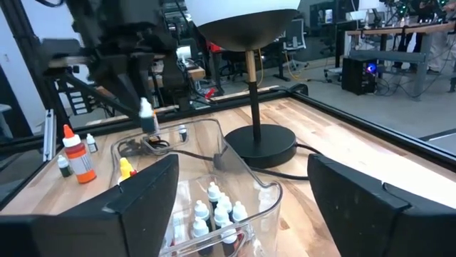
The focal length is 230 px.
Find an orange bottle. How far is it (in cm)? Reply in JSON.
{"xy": [78, 156], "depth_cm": 44.3}
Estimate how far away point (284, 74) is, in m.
4.301
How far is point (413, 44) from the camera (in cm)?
303.5
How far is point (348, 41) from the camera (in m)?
3.801
